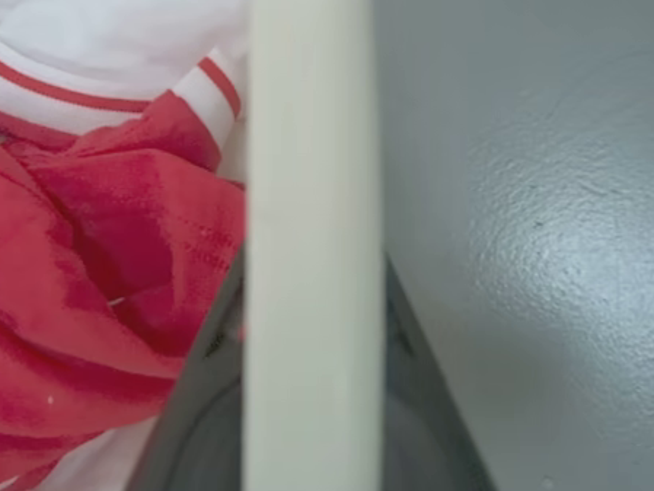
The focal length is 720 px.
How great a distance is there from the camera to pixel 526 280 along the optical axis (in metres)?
0.202

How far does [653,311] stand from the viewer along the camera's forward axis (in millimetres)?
197

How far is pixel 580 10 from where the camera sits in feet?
0.649

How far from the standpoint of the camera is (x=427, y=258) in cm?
20.7

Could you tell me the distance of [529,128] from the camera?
20.1 centimetres

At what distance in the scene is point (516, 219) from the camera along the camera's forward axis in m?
0.202

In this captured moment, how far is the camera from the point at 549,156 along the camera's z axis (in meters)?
0.200

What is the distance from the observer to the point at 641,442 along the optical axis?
0.199 meters
